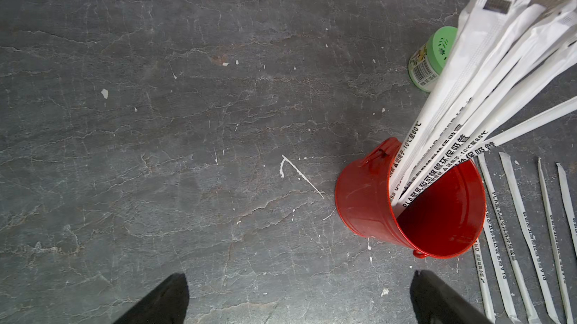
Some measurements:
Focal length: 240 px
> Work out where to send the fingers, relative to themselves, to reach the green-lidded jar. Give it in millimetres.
right 166mm, then up 51mm, then forward 269mm
